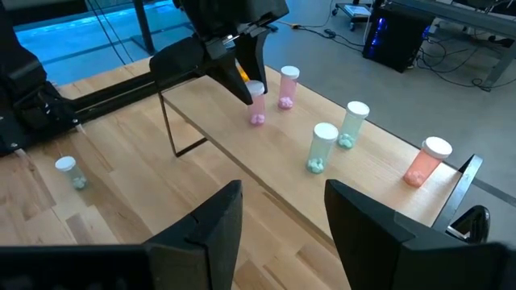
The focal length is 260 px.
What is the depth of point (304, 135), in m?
0.37
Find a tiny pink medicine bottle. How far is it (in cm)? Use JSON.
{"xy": [436, 148], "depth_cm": 27.5}
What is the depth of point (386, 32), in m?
2.50
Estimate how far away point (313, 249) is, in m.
0.41
